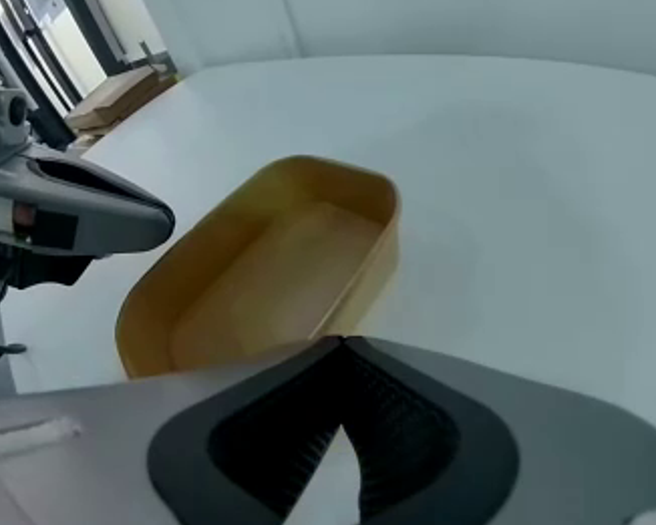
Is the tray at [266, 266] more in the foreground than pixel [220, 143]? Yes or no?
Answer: yes
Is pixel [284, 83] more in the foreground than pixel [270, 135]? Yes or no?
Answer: no
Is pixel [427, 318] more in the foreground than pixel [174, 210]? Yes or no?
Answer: yes
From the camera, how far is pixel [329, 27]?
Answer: 424 millimetres
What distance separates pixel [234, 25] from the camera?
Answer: 483 millimetres
